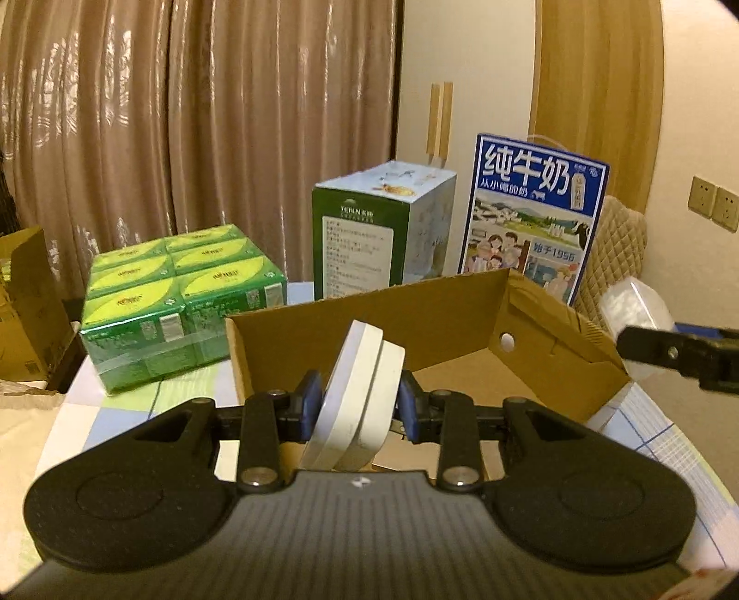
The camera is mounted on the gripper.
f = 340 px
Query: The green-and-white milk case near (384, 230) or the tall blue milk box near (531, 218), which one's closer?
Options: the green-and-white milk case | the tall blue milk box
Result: the green-and-white milk case
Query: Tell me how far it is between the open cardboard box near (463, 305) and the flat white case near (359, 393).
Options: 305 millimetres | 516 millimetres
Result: 305 millimetres
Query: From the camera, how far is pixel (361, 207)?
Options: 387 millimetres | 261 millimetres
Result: 387 millimetres
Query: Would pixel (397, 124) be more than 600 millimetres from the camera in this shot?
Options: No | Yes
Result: Yes
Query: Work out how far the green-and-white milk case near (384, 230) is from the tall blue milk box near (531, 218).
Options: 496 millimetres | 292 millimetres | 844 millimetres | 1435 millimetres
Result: 292 millimetres
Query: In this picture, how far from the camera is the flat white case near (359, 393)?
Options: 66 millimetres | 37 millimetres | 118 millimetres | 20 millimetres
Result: 118 millimetres
